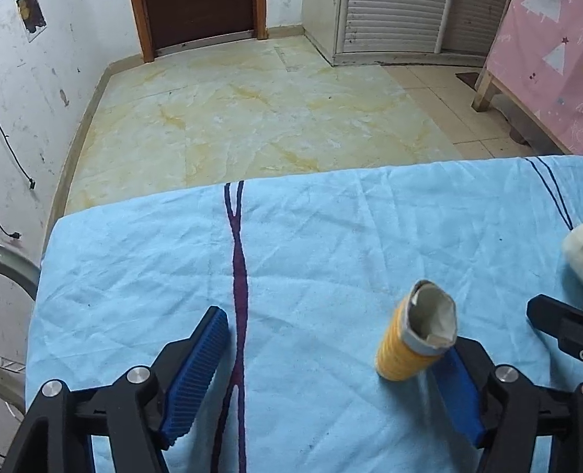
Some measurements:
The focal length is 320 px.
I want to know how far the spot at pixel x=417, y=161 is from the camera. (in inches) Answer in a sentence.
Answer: The distance between the lens and the spot at pixel x=417, y=161 is 49.0 in.
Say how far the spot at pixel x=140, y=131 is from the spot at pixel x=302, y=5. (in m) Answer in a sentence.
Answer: The real-world distance between the spot at pixel x=140, y=131 and the spot at pixel x=302, y=5 is approximately 1.434 m.
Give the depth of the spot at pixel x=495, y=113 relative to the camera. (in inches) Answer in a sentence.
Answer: The spot at pixel x=495, y=113 lies at roughly 58.8 in from the camera.
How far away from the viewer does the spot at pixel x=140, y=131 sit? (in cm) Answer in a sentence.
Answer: The spot at pixel x=140, y=131 sits 139.3 cm from the camera.
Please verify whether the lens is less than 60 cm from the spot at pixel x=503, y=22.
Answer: no
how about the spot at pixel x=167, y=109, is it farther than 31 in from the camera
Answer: yes
